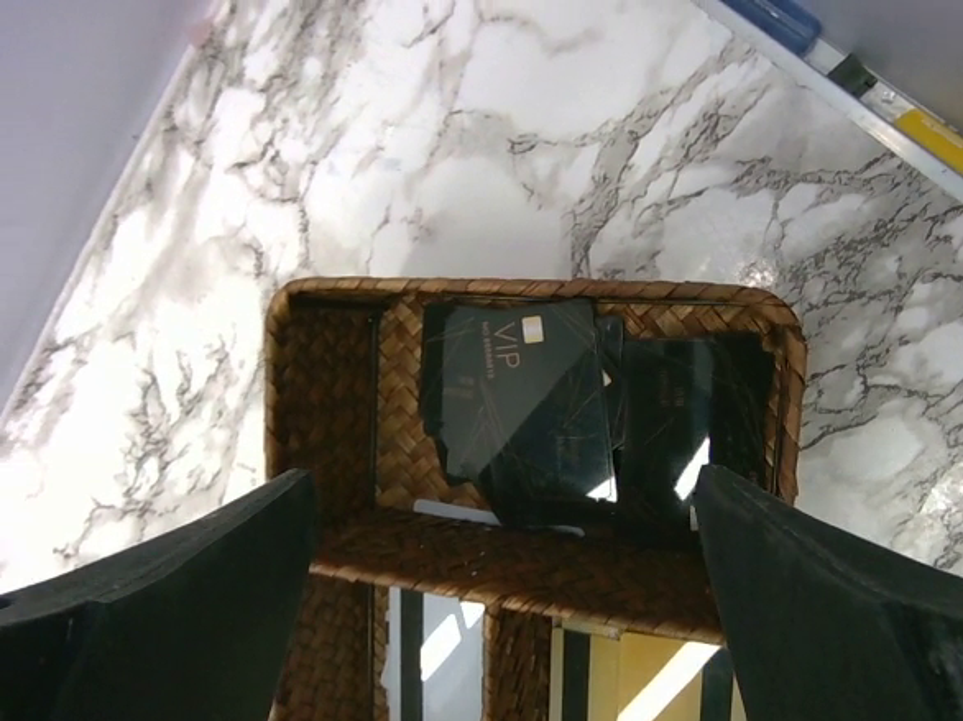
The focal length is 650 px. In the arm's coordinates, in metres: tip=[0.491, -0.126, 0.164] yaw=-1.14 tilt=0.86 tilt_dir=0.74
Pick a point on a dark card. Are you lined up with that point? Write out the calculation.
Dark card: at (518, 403)
Going straight down, the gripper lands at: (623, 423)
Gap right in the image ≈ -0.047 m
Gap up in the image ≈ 0.008 m
Image right, in the arm's axes = (cos(yaw), sin(yaw)) = (cos(-1.14), sin(-1.14)) = (0.418, -0.909)
Image up, in the arm's axes = (-sin(yaw), cos(yaw)) = (0.909, 0.418)
Move = gap right * image right + gap up * image up = -0.047 * (0.418, -0.909) + 0.008 * (0.909, 0.418) = (-0.012, 0.046) m
Target = tip + move = (0.491, -0.126) + (-0.012, 0.046) = (0.479, -0.080) m
Length of the move = sqrt((-0.012)^2 + 0.046^2) = 0.048 m
Lined up (within 0.02 m)? 0.048 >= 0.02, so no
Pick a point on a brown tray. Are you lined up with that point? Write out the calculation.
Brown tray: at (543, 567)
Going straight down, the gripper lands at: (623, 423)
Gap right in the image ≈ -0.023 m
Gap up in the image ≈ -0.053 m
Image right, in the arm's axes = (cos(yaw), sin(yaw)) = (cos(-1.14), sin(-1.14)) = (0.418, -0.909)
Image up, in the arm's axes = (-sin(yaw), cos(yaw)) = (0.909, 0.418)
Move = gap right * image right + gap up * image up = -0.023 * (0.418, -0.909) + (-0.053) * (0.909, 0.418) = (-0.058, -0.001) m
Target = tip + move = (0.491, -0.126) + (-0.058, -0.001) = (0.433, -0.127) m
Length of the move = sqrt((-0.058)^2 + (-0.001)^2) = 0.058 m
Lined up (within 0.02 m)? 0.058 >= 0.02, so no
